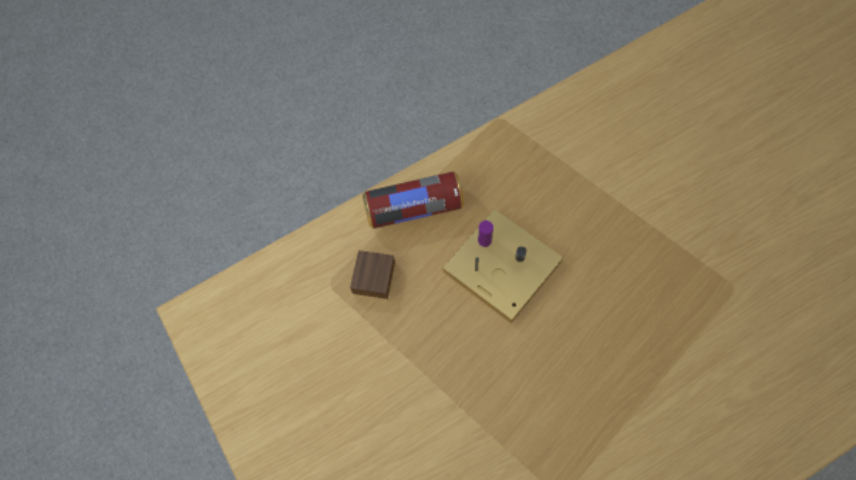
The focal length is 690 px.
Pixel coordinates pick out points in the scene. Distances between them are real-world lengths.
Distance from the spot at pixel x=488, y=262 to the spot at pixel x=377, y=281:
15.1 centimeters
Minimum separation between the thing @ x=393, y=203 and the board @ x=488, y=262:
3.4 centimeters
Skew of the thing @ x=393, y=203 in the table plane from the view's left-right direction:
13 degrees
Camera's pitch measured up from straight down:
24 degrees
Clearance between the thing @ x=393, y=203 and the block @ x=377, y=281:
3.6 centimeters
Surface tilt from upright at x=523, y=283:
90 degrees
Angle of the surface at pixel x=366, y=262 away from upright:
90 degrees
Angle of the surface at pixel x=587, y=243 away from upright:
90 degrees
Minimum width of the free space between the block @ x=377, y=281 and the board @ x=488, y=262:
6.7 centimeters
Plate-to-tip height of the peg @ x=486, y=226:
4.4 centimeters
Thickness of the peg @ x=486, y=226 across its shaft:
1.9 centimeters
